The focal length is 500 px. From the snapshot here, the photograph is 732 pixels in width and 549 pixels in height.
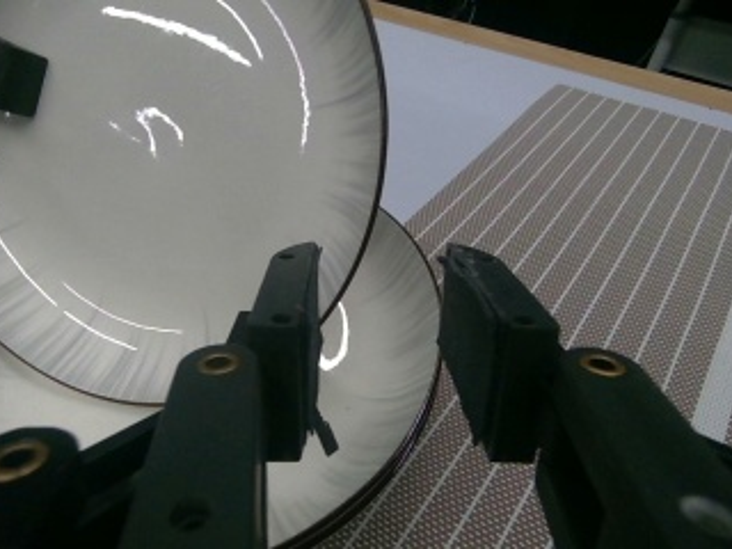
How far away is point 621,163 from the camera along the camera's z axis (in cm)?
31.5

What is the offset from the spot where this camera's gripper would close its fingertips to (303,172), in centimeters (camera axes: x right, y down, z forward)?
(-2.5, -4.1, 5.6)

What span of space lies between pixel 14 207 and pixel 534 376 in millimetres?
197

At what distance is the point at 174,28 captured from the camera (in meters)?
0.171

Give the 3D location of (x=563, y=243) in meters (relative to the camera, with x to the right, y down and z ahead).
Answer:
(0.102, -0.016, 0.263)

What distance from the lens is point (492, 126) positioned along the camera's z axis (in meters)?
0.346

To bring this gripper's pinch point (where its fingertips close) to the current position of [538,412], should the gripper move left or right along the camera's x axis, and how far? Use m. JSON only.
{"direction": "right", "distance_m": 0.023}

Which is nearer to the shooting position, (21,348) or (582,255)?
(21,348)

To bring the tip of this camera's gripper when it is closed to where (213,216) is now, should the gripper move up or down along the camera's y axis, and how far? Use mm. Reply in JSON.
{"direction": "up", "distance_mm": 28}

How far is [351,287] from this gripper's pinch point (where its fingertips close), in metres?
0.104

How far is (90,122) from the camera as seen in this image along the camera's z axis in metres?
0.180

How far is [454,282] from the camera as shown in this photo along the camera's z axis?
0.096m

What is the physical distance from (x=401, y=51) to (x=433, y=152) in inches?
6.40

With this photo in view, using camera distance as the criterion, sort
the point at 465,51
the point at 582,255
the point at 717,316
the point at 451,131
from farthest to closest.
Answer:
1. the point at 465,51
2. the point at 451,131
3. the point at 582,255
4. the point at 717,316

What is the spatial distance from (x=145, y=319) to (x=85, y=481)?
0.446 feet

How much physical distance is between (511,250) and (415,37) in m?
0.289

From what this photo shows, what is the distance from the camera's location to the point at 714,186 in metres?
0.300

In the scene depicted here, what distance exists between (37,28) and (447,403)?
0.677 ft

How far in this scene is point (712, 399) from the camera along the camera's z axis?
0.201 meters

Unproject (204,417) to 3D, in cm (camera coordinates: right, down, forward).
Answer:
(-2.0, 1.7, 5.9)

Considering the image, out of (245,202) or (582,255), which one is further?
(582,255)

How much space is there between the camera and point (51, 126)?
181 millimetres

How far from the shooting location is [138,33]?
17.3 centimetres

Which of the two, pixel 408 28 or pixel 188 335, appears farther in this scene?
pixel 408 28

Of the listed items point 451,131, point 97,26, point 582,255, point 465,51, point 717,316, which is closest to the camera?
point 97,26

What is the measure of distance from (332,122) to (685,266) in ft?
0.647

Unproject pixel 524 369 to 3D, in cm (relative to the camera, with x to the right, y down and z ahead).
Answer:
(2.3, 1.4, 7.5)
